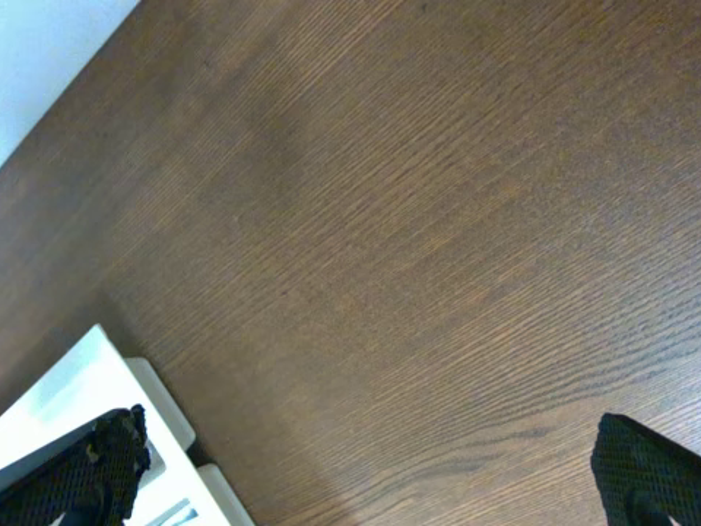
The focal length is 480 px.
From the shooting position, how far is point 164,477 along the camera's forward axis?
1.132ft

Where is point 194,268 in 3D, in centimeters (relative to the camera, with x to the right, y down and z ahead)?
(-12.0, 0.4, 37.1)

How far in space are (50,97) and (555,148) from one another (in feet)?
1.32

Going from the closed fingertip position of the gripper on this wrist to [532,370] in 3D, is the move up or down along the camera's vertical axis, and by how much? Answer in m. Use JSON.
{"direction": "down", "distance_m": 0.032}

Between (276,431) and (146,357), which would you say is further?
(146,357)

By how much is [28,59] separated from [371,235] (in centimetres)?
29.7

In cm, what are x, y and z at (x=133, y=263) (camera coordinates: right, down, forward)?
(-17.7, 0.1, 39.2)

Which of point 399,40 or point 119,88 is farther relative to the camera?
point 119,88

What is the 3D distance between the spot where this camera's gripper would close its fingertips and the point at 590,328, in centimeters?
23.0

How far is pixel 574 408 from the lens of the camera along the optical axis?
0.28 m

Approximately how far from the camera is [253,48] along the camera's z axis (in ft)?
1.11

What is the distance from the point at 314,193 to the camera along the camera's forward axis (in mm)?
331

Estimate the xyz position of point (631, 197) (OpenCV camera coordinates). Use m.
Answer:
(0.160, -0.037, 0.263)

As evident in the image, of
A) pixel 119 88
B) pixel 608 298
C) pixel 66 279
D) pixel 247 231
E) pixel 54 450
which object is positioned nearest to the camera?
pixel 54 450

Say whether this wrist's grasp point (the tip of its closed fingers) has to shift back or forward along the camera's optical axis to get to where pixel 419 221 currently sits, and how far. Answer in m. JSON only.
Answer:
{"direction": "forward", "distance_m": 0.212}

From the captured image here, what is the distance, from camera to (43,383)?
0.36 m

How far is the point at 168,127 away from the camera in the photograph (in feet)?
1.21

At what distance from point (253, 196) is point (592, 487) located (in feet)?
0.96

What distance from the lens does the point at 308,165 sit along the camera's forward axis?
1.086 feet

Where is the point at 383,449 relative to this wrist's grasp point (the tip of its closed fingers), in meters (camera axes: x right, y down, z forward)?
(0.020, 0.095, 0.234)

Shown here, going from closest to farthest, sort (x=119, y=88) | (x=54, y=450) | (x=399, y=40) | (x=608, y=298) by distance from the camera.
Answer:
1. (x=54, y=450)
2. (x=608, y=298)
3. (x=399, y=40)
4. (x=119, y=88)

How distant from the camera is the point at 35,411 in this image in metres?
0.37

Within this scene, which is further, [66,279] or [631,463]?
[66,279]

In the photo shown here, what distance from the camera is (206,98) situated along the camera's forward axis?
355 mm

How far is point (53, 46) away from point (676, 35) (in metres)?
0.42

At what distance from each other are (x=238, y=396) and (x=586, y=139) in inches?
11.77

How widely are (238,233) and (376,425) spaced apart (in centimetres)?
17.1
